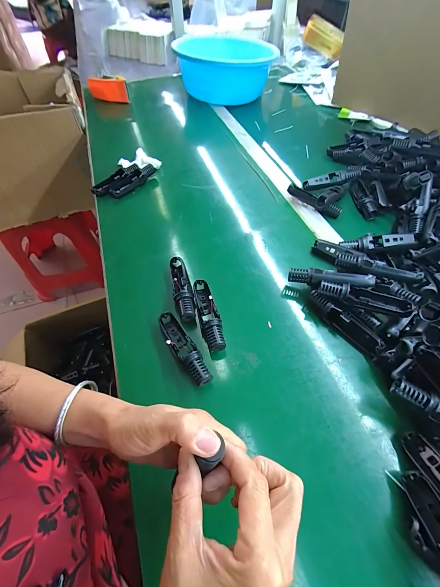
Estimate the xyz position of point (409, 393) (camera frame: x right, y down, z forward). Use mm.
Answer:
(210, 111, 285)

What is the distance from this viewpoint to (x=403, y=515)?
0.267 meters

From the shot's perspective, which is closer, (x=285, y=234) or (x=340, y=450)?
(x=340, y=450)

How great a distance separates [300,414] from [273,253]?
10.76 inches

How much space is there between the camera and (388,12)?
2.139 ft

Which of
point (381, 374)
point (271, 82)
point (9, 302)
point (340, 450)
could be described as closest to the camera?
point (340, 450)

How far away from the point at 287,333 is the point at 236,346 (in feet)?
0.263

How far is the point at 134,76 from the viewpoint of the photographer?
1.238 metres

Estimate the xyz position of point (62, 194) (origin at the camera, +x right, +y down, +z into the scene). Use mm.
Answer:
(-561, -352, 916)

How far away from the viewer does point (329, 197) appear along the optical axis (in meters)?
0.524

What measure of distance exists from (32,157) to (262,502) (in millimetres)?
1068

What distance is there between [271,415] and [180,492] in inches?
6.60

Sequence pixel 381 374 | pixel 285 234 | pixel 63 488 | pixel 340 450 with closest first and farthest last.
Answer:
1. pixel 63 488
2. pixel 340 450
3. pixel 381 374
4. pixel 285 234

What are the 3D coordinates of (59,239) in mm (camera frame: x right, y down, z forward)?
(-927, -310, 1483)

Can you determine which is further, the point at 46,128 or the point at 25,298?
the point at 25,298

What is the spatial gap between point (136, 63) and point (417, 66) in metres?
1.113

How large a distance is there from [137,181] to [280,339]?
47.9 cm

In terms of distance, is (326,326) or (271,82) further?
(271,82)

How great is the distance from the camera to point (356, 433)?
0.312 meters

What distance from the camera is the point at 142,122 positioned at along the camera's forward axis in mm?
910

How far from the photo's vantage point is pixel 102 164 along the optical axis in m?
0.958

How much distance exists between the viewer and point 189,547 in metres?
0.163

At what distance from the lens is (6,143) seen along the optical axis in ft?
2.528
